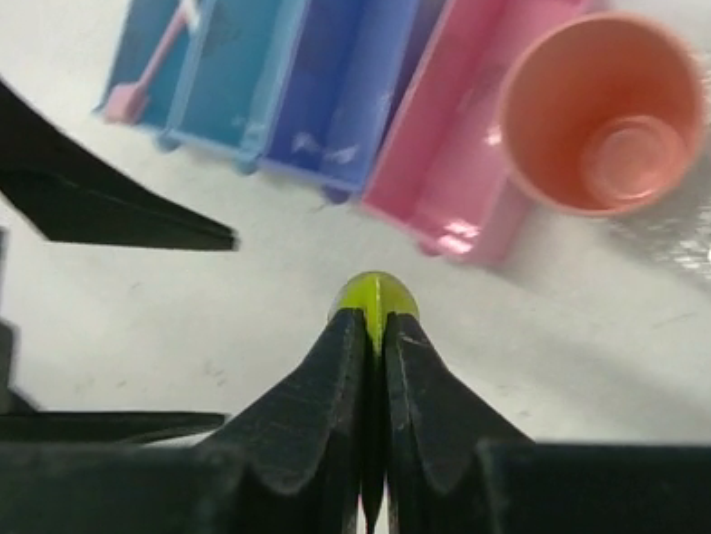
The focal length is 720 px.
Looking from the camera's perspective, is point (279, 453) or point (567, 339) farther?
point (567, 339)

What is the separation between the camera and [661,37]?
28.3 centimetres

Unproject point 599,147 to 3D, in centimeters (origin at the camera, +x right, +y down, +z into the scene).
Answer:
(14.5, -7.1, 41.4)

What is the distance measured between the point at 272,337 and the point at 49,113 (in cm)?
31.1

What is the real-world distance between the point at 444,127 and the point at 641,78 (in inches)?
5.48

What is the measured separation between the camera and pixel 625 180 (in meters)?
0.41

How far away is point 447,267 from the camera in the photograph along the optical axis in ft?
1.51

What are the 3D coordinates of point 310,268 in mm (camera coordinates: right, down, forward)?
(-32, 1, 511)

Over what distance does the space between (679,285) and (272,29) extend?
33.3 cm

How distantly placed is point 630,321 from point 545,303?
0.05 metres

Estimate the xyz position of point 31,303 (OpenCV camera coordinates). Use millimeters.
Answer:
(-287, 32, 645)

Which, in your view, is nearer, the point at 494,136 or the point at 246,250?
the point at 494,136

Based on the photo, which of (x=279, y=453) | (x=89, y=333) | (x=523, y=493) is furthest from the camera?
(x=89, y=333)

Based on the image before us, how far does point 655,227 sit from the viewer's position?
15.77 inches

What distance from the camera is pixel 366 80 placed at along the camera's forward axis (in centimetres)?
48.9

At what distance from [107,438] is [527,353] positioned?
0.902ft

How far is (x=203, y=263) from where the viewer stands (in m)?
0.56

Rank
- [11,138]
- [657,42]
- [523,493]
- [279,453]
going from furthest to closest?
[657,42], [11,138], [279,453], [523,493]

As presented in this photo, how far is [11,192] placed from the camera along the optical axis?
23.8cm

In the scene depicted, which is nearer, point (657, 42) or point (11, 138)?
point (11, 138)

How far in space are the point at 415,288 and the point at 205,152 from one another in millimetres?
207

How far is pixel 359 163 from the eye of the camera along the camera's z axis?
19.31 inches

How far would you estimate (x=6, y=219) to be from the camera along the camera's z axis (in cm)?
66.6
